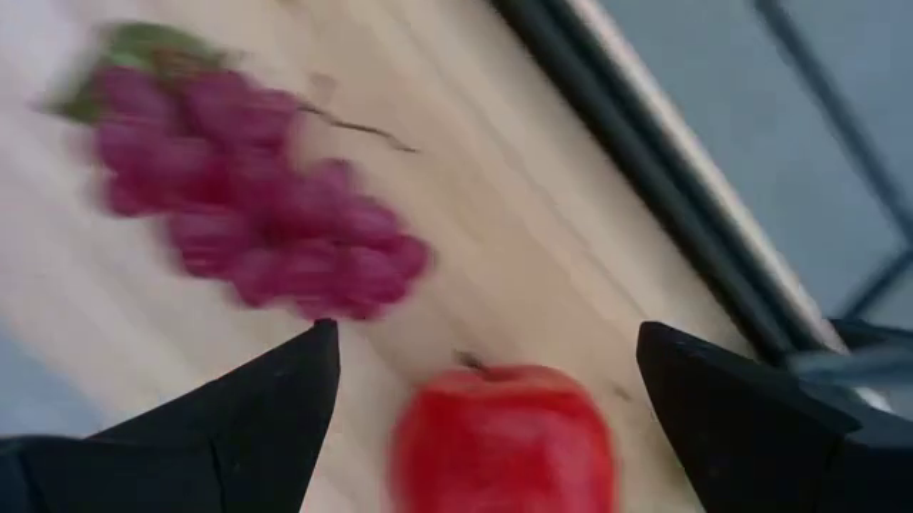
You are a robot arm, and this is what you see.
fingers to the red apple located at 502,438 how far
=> 0.048 m
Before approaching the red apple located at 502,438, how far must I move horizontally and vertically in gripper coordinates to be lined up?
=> 0.005 m right and 0.045 m down
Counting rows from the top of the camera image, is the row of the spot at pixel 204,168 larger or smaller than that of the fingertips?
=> smaller
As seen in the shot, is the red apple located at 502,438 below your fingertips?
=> yes
